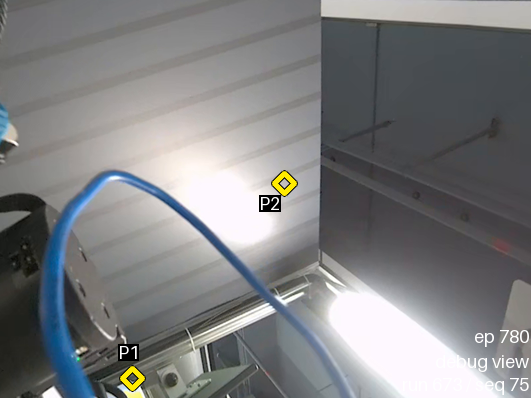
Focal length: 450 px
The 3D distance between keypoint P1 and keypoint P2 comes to 413 mm.
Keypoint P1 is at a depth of 748 mm.
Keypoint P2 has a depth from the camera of 815 mm.
